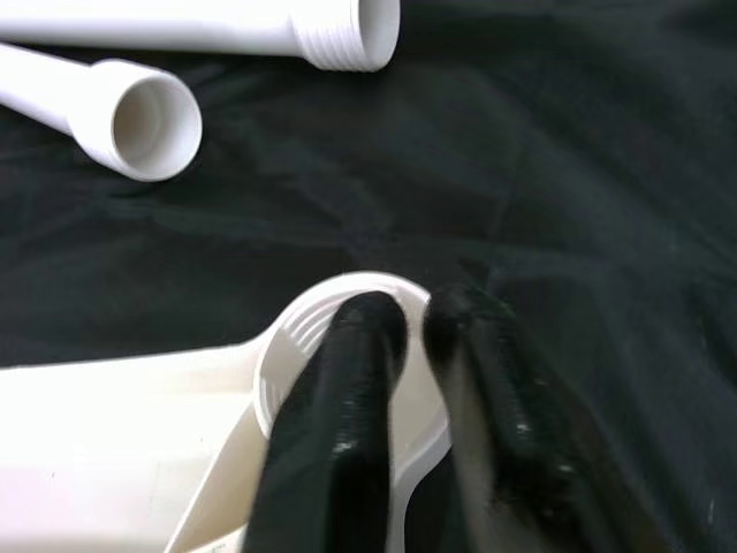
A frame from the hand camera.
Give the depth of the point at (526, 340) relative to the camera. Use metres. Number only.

0.074

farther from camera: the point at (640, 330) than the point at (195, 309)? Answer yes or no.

no

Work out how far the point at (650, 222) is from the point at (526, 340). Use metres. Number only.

0.128

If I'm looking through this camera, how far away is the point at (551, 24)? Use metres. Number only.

0.223

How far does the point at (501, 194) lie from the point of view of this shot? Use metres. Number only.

0.194

